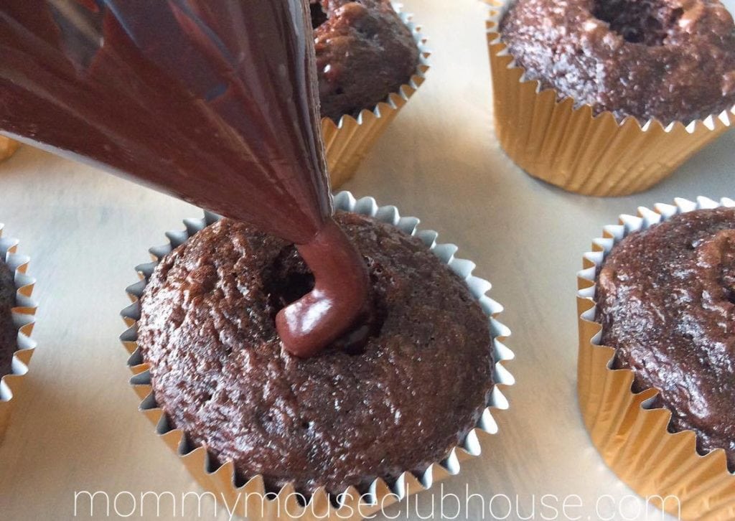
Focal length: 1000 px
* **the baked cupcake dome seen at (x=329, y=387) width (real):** 0.062 m
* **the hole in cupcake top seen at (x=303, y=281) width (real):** 0.024 m
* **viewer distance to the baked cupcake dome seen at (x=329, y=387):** 0.173 m
